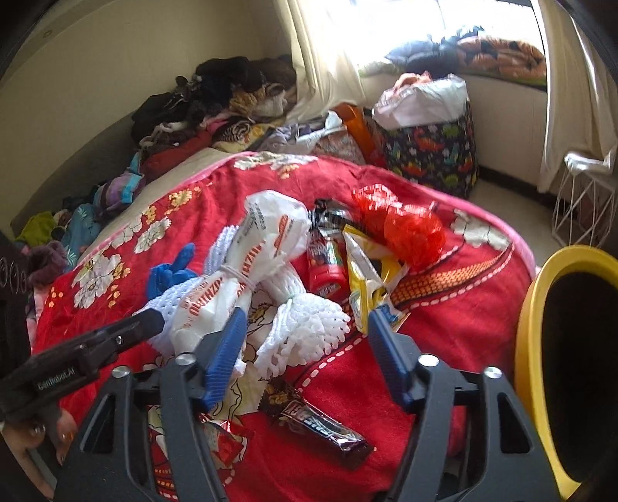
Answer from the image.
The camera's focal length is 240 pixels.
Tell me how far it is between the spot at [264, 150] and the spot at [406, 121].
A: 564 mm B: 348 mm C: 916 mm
C

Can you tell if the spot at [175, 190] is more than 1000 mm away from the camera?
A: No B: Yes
A

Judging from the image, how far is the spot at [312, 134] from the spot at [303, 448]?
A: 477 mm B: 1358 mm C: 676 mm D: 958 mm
B

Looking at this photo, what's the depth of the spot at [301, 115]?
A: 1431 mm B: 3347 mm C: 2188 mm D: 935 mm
A

